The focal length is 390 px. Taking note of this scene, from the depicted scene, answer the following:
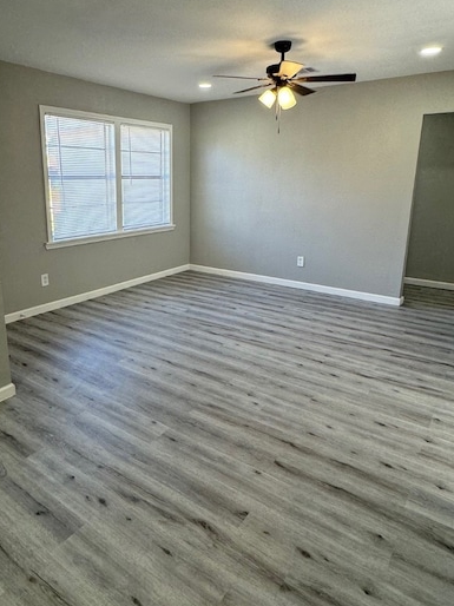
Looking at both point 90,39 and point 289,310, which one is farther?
point 289,310

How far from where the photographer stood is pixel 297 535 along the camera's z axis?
185 cm

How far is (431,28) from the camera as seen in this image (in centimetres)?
282

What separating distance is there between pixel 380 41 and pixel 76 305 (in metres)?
4.06

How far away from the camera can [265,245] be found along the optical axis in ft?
18.7

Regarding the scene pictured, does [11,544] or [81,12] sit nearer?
[11,544]

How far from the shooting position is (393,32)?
2886mm

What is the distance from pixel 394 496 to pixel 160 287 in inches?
158

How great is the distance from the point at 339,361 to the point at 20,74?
13.4 ft

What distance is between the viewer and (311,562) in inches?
68.2

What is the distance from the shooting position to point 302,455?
7.66 feet

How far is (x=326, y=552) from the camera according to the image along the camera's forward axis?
5.85 feet

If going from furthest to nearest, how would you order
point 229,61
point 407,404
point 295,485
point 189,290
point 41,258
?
point 189,290
point 41,258
point 229,61
point 407,404
point 295,485

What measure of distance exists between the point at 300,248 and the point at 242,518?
159 inches

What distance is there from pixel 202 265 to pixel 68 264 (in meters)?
2.38

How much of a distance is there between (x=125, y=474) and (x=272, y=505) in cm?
76

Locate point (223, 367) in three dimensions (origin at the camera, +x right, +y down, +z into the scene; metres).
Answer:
(-0.05, 0.50, 3.28)

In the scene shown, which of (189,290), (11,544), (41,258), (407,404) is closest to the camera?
(11,544)

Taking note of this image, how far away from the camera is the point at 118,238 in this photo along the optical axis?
199 inches

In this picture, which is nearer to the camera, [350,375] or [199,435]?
[199,435]

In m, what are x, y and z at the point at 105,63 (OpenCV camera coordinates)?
(-1.20, -2.36, 3.54)

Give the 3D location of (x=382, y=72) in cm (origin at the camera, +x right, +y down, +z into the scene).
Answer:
(163, -247, 407)

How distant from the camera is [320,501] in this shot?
2035mm
